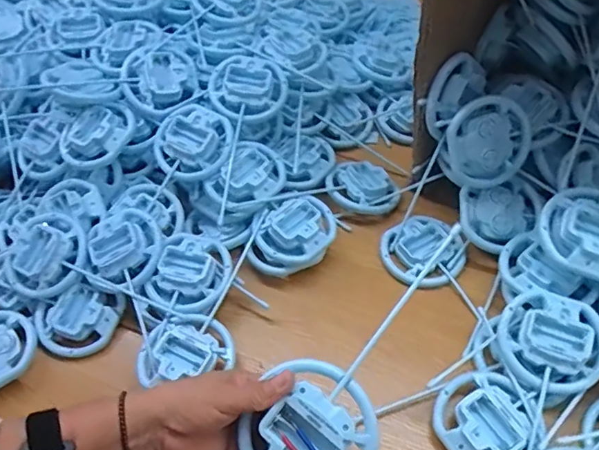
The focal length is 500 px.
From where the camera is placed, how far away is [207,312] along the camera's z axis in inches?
22.91

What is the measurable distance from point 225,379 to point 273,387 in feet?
0.135

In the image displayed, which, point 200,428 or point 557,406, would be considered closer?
point 200,428

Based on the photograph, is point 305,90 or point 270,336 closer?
point 270,336

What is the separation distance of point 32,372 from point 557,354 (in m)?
0.569

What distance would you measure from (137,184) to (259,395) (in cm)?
41.2

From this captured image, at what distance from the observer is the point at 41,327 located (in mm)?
600

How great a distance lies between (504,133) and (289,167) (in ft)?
0.879

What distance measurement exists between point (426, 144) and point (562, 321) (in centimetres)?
26.0

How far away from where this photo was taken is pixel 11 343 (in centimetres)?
58.9

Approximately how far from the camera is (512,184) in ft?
2.018

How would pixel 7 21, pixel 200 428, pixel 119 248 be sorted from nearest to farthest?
pixel 200 428 < pixel 119 248 < pixel 7 21

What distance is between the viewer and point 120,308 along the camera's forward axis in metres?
0.613

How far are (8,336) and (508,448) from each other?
0.561 m

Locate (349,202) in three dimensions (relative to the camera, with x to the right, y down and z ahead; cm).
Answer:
(6.7, -3.1, 68.5)

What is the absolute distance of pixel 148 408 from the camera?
36.7cm

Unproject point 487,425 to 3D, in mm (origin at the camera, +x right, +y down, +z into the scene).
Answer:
(179, 191, 476)

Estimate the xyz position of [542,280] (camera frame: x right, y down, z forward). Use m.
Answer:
(0.260, 0.059, 0.541)

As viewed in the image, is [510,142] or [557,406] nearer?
[557,406]

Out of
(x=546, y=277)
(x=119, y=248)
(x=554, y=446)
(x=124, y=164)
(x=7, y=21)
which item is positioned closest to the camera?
(x=554, y=446)

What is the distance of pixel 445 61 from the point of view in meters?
0.582

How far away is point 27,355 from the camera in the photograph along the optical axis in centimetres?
57.3

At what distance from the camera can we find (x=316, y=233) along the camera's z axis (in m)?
0.617
